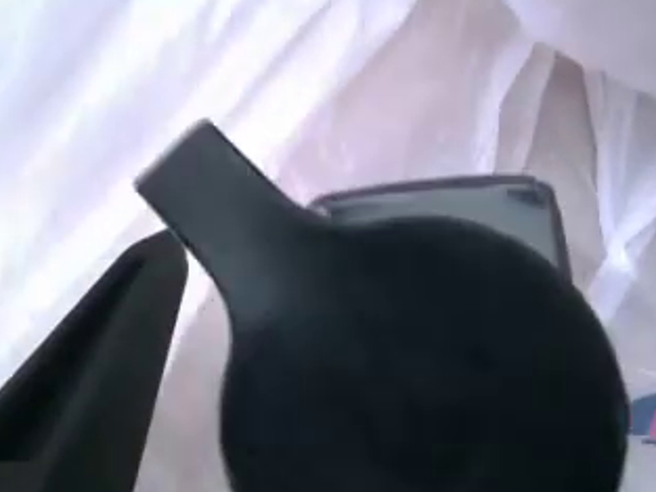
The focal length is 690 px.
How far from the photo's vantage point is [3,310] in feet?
0.619

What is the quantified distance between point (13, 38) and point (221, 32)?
0.064m

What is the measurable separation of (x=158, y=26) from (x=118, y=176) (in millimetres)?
47

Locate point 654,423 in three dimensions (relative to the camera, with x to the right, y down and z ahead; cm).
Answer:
(7.1, 3.8, 14.0)

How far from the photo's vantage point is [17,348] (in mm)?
181

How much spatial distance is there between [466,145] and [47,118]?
120mm

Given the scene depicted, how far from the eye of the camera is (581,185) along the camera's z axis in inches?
6.02

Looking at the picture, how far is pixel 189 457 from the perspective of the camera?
16.3cm

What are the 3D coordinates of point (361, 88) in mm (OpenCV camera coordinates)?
(8, -36, 160)

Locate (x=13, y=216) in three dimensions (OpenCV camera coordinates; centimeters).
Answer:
(-8.5, -0.8, 19.6)

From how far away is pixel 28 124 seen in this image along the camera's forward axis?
0.204 m

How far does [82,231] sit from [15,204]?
0.075 feet

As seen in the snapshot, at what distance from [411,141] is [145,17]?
0.094 m

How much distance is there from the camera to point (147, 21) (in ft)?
0.675

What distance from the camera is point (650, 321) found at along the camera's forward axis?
0.144m

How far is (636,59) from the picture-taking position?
0.457 ft

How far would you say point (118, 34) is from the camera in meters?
0.206

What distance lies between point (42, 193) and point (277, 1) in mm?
84
